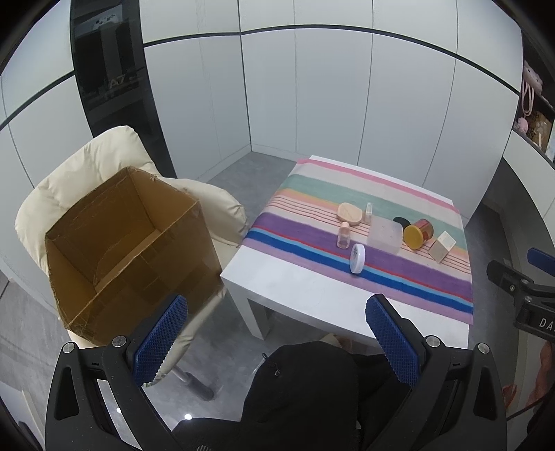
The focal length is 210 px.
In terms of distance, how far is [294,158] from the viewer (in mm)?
1560

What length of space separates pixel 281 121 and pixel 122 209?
4.233ft

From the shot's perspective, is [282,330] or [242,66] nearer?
[282,330]

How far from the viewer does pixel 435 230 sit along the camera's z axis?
0.46m

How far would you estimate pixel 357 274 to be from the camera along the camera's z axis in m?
0.40

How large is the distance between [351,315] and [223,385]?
1.919 feet

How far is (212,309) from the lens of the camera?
44.2 cm

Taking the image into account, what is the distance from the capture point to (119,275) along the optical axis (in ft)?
0.68

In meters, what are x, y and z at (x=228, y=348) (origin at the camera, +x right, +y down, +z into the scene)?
(-0.182, 0.433, 0.713)

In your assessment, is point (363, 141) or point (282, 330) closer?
point (282, 330)

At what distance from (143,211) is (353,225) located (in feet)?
1.79

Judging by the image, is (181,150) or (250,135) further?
(250,135)

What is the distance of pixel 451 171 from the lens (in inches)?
36.10

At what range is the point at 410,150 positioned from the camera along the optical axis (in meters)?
1.02

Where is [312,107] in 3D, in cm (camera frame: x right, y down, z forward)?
(23.6, -82.6, 118.9)

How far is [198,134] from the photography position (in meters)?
1.20

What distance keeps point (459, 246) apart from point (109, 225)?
3.020 ft
